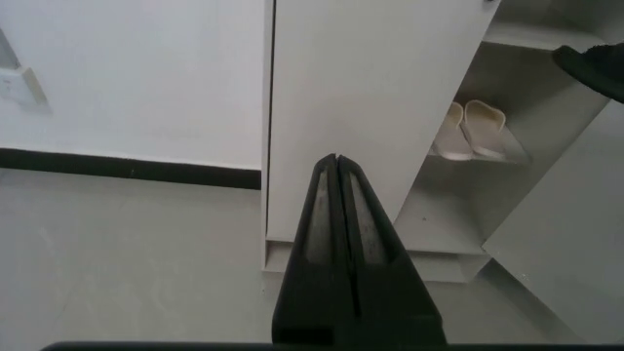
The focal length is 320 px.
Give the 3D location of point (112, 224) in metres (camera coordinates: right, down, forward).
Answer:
(-0.556, 0.134, 0.896)

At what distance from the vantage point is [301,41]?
16.31 inches

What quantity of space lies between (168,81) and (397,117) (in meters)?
0.586

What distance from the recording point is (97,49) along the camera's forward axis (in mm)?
742

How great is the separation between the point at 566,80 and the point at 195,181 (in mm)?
966

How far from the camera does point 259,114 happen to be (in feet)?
2.806

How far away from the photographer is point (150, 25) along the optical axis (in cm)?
70.5

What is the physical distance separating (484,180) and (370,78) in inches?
22.19

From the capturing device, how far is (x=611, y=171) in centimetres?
53.3

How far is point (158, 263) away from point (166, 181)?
27.9 cm

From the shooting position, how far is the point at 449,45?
425 mm

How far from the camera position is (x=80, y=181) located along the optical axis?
97.9 centimetres

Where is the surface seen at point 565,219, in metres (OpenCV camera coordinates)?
(0.499, 0.083, 0.615)

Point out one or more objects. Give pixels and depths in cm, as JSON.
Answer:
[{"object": "beige slippers", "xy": [471, 131], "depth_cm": 70.1}, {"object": "closed door", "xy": [361, 88], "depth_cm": 46.5}]

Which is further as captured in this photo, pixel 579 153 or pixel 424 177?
pixel 424 177

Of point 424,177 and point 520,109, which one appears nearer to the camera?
point 520,109

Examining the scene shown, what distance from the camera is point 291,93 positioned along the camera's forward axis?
0.466m

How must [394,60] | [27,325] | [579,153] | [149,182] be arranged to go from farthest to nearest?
[149,182]
[27,325]
[579,153]
[394,60]
